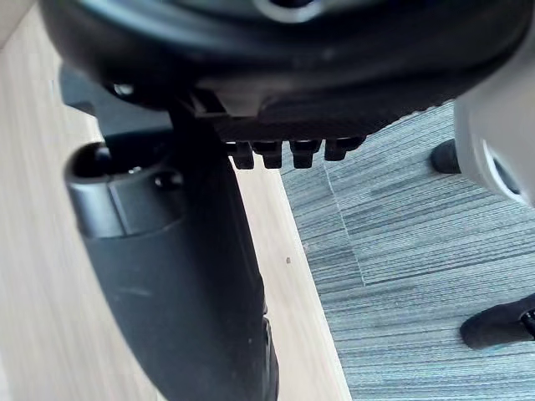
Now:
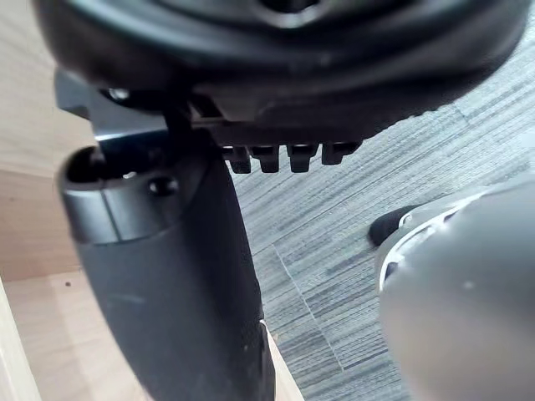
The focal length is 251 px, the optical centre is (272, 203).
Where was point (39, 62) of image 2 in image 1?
out of view
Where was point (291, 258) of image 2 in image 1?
[337, 174]
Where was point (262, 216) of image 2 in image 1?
hidden
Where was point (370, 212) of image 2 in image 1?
[438, 135]
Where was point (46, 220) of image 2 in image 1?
hidden
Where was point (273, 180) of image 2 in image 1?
hidden
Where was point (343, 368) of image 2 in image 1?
[365, 284]
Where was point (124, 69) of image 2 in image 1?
on the gripper
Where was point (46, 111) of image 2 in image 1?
out of view
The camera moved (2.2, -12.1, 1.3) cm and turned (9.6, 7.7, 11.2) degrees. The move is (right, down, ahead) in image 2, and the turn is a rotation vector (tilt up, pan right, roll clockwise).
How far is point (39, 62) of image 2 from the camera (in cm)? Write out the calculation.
Match in image 1: out of view, so can't triangulate
Depth: about 22.9 cm
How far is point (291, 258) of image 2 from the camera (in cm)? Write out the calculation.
Match in image 1: (337, 174)
Lens distortion: small
Corrected for the turn = (337, 174) rotated by (-9.6, -7.7, -11.2) degrees = (299, 208)
Parallax in y = 208 - 258 = -50 px
Pixels from centre = 208 - 203 = 5 px
Depth = (focal length * move down - pixels from centre * move ahead) / parallax = (251 * (-12.1) - 5 * 1.3) / (-50) = (-3037.1 - 6.5) / (-50) = -3043.6 / (-50) = 60.9 cm
